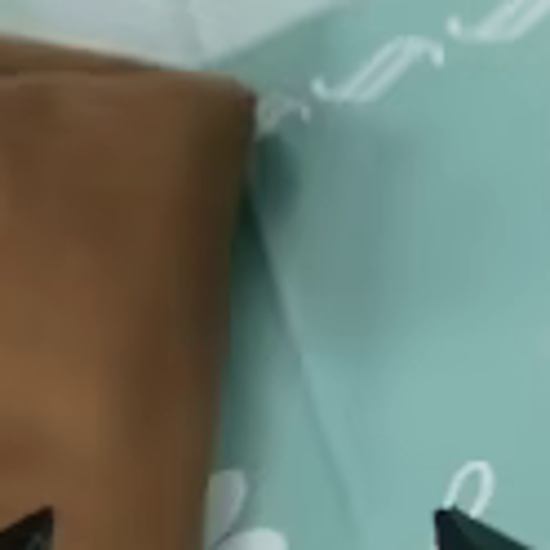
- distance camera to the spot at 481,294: 23.8 cm
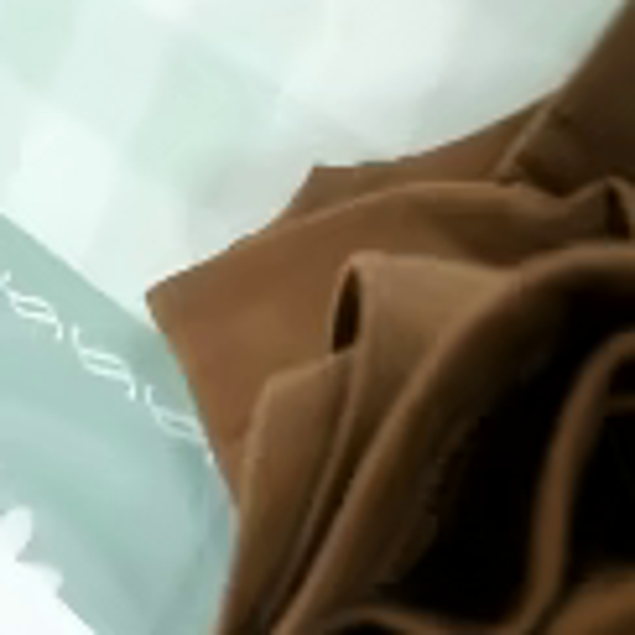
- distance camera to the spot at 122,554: 38.6 cm
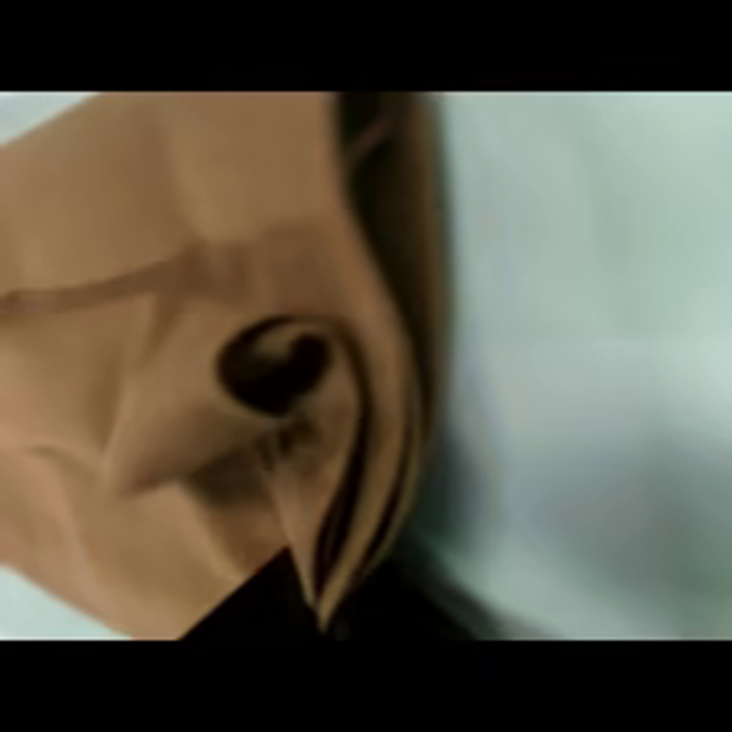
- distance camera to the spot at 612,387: 12.0 cm
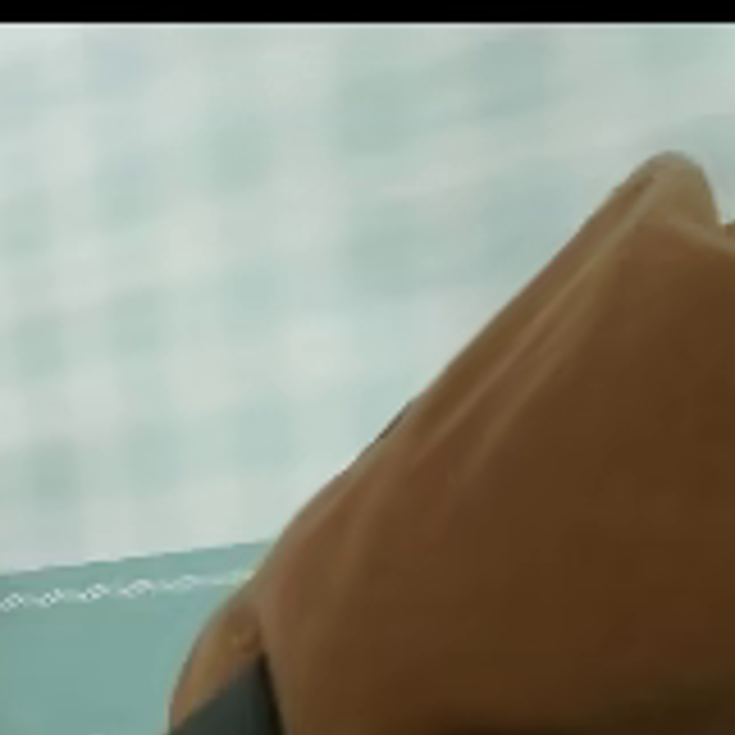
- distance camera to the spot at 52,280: 64.7 cm
